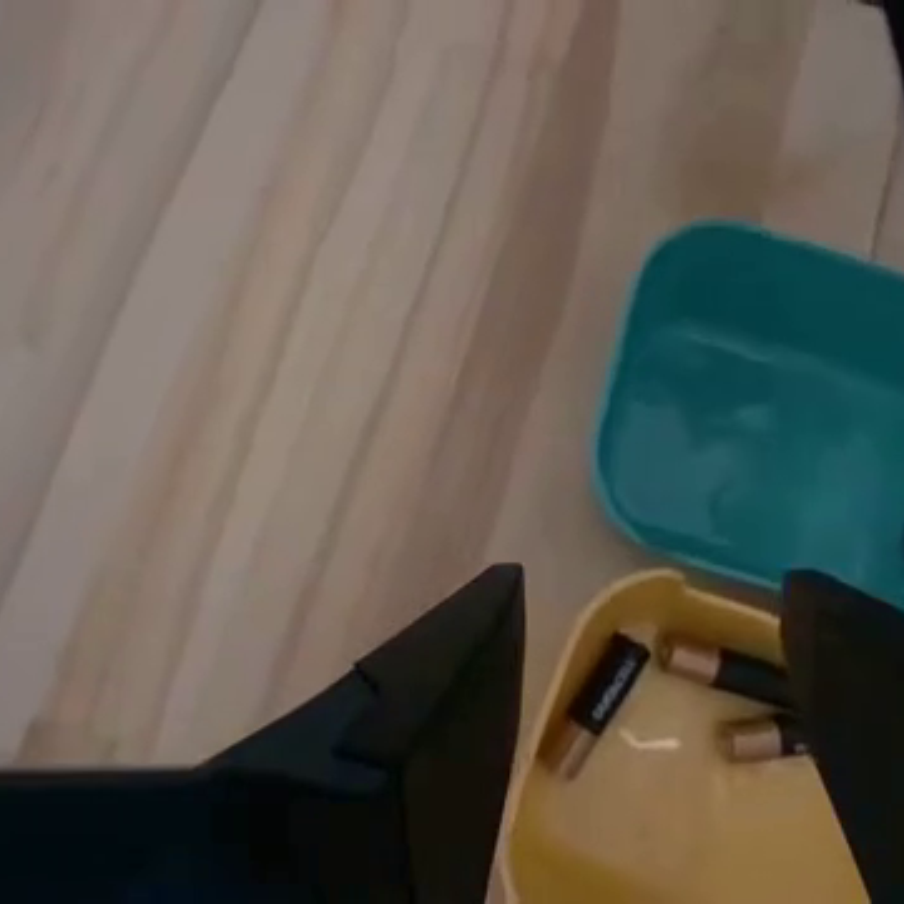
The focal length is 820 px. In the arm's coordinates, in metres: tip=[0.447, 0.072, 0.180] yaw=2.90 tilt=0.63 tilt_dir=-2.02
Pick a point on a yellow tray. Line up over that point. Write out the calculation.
Yellow tray: pixel (674, 827)
Going straight down, the gripper lands at: (533, 648)
Offset right in the picture ≈ 0.047 m
Offset up in the picture ≈ -0.057 m
Picture right, in the arm's axes = (cos(yaw), sin(yaw)) = (cos(2.90), sin(2.90)) = (-0.971, 0.239)
Picture up, in the arm's axes = (-sin(yaw), cos(yaw)) = (-0.239, -0.971)
Move = offset right × picture right + offset up × picture up = 0.047 × (-0.971, 0.239) + (-0.057) × (-0.239, -0.971) = (-0.032, 0.067) m
Target = tip + move = (0.447, 0.072) + (-0.032, 0.067) = (0.415, 0.139) m
Distance to move = √((-0.032)² + 0.067²) = 0.074 m
Lined up before moving (within 0.02 m)? 0.074 ≥ 0.02, so no
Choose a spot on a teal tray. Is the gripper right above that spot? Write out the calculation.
Teal tray: pixel (807, 367)
Going straight down, the gripper lands at: (533, 648)
Offset right in the picture ≈ 0.100 m
Offset up in the picture ≈ 0.103 m
Picture right, in the arm's axes = (cos(yaw), sin(yaw)) = (cos(2.90), sin(2.90)) = (-0.971, 0.239)
Picture up, in the arm's axes = (-sin(yaw), cos(yaw)) = (-0.239, -0.971)
Move = offset right × picture right + offset up × picture up = 0.100 × (-0.971, 0.239) + 0.103 × (-0.239, -0.971) = (-0.122, -0.076) m
Target = tip + move = (0.447, 0.072) + (-0.122, -0.076) = (0.325, -0.004) m
Distance to move = √((-0.122)² + (-0.076)²) = 0.144 m
Lined up (within 0.02 m)? 0.144 ≥ 0.02, so no
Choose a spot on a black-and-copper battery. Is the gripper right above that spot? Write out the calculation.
Black-and-copper battery: pixel (596, 704)
Going straight down, the gripper lands at: (533, 648)
Offset right in the picture ≈ 0.020 m
Offset up in the picture ≈ -0.018 m
Picture right, in the arm's axes = (cos(yaw), sin(yaw)) = (cos(2.90), sin(2.90)) = (-0.971, 0.239)
Picture up, in the arm's axes = (-sin(yaw), cos(yaw)) = (-0.239, -0.971)
Move = offset right × picture right + offset up × picture up = 0.020 × (-0.971, 0.239) + (-0.018) × (-0.239, -0.971) = (-0.015, 0.022) m
Target = tip + move = (0.447, 0.072) + (-0.015, 0.022) = (0.432, 0.094) m
Distance to move = √((-0.015)² + 0.022²) = 0.027 m
Lined up (within 0.02 m)? 0.027 ≥ 0.02, so no
